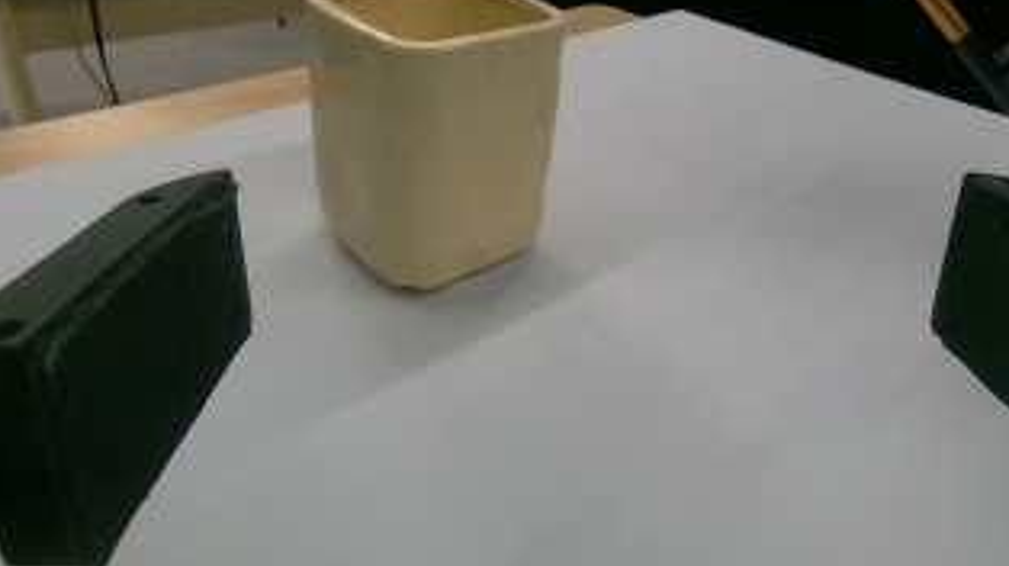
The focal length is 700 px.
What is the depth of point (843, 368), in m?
0.28
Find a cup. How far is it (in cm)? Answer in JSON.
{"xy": [435, 72], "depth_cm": 23.8}
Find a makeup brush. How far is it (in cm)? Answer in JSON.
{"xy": [959, 30], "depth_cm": 25.7}
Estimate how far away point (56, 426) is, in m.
0.06
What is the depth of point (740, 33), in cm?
63.1
